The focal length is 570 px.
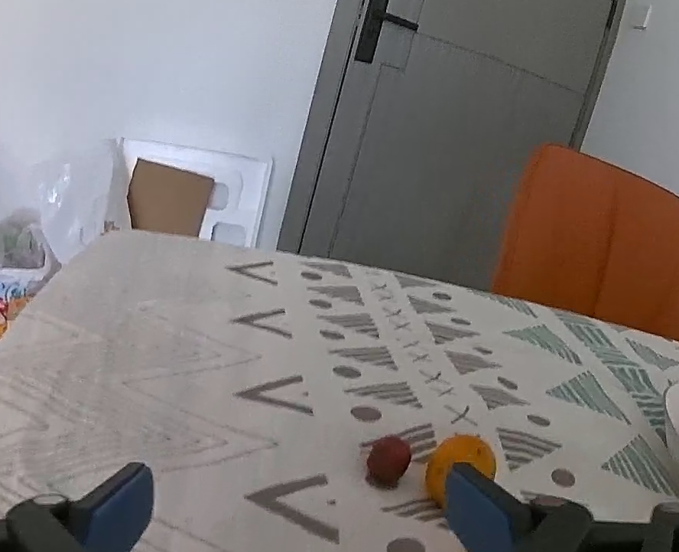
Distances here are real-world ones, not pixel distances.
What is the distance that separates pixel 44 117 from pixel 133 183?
0.360m

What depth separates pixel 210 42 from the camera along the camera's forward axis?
1514mm

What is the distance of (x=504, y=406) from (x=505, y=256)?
420mm

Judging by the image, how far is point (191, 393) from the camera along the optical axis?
0.993 feet

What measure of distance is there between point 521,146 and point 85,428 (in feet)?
5.684

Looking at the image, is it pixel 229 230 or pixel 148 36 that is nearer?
pixel 148 36

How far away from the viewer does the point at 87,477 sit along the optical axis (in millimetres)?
224

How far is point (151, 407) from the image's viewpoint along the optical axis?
0.926 ft

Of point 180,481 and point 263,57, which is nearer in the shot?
point 180,481

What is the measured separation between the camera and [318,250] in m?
1.807

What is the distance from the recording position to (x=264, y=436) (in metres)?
0.286

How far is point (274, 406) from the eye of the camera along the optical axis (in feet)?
1.019

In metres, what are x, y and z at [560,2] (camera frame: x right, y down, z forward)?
(0.704, -0.880, 1.569)

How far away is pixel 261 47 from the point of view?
5.057ft

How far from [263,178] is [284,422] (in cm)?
143.9

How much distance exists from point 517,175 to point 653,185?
908mm

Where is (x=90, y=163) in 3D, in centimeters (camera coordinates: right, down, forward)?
(-67.7, -32.3, 144.5)

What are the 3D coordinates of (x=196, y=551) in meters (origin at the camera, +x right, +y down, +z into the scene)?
(-0.058, 0.112, 0.208)

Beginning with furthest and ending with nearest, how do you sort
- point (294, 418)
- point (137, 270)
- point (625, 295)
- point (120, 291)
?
point (625, 295) > point (137, 270) > point (120, 291) > point (294, 418)

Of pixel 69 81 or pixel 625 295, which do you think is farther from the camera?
pixel 69 81

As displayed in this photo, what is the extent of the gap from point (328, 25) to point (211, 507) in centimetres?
154.9

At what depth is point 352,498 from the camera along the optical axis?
0.261m

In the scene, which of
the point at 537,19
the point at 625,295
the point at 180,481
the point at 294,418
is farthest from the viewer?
the point at 537,19
